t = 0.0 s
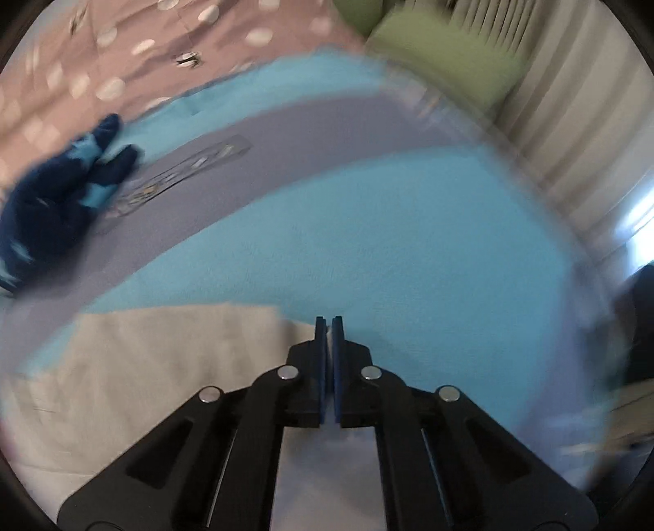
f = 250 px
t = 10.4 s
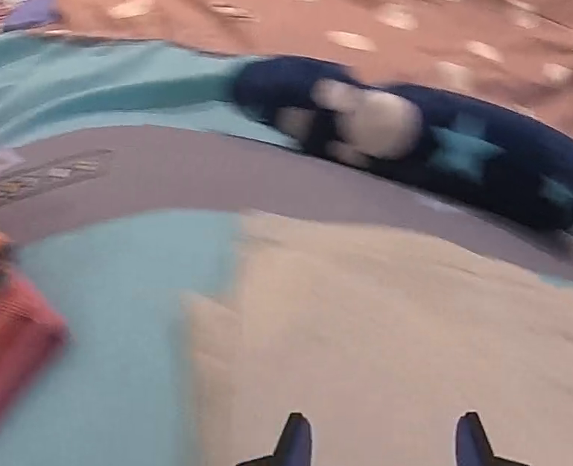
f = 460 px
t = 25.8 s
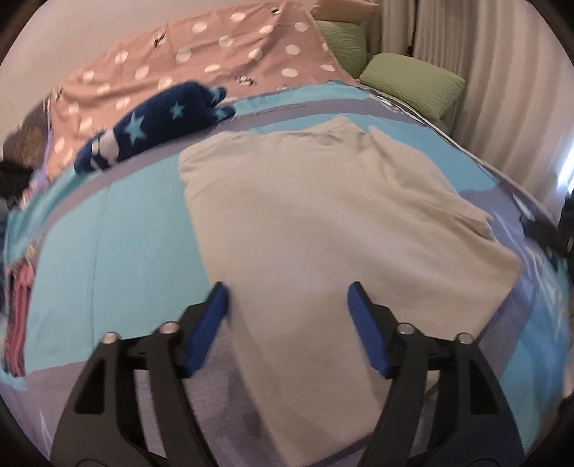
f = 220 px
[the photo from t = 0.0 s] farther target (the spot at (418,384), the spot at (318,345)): the spot at (418,384)
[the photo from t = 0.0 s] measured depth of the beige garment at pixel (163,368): 11.0 cm
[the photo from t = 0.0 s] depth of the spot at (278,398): 6.5 cm
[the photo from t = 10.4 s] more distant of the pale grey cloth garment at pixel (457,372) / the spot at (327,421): the pale grey cloth garment at pixel (457,372)
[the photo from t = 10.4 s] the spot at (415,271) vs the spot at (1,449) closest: the spot at (1,449)
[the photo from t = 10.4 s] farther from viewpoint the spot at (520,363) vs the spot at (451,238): the spot at (451,238)
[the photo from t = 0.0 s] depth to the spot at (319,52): 44.2 cm
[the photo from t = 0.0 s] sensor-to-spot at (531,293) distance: 19.3 cm
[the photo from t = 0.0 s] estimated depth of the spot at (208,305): 13.0 cm
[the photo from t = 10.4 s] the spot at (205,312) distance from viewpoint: 21.6 cm
